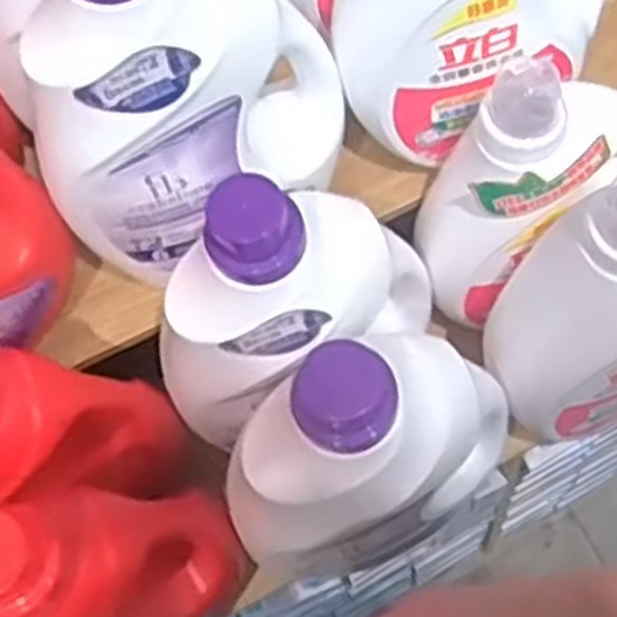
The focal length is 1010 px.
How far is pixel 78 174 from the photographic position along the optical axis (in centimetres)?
67.3

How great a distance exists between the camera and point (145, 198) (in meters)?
0.694

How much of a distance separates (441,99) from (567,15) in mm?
135

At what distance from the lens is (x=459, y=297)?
0.838 meters

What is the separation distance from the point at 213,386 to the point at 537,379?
249 mm

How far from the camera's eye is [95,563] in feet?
2.092

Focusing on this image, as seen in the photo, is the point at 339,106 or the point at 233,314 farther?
the point at 339,106

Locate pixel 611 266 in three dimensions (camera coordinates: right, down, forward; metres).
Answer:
(0.195, -0.027, 0.631)

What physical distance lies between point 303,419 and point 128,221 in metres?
0.232

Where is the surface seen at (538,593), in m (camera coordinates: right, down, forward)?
(0.104, 0.128, 0.454)

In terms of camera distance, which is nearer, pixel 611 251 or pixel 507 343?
pixel 611 251

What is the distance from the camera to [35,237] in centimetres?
75.8

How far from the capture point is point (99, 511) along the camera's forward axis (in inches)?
25.56

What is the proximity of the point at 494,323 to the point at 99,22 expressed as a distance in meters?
0.373

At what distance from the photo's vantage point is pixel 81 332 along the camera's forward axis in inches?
32.91

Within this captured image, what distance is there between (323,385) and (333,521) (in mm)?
133

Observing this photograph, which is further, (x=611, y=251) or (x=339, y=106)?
(x=339, y=106)

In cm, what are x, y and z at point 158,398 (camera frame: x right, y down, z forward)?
(-11.2, 6.7, 80.2)

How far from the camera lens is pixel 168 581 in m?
0.753

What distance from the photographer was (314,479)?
0.616 meters

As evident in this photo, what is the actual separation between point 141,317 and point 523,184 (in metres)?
0.327
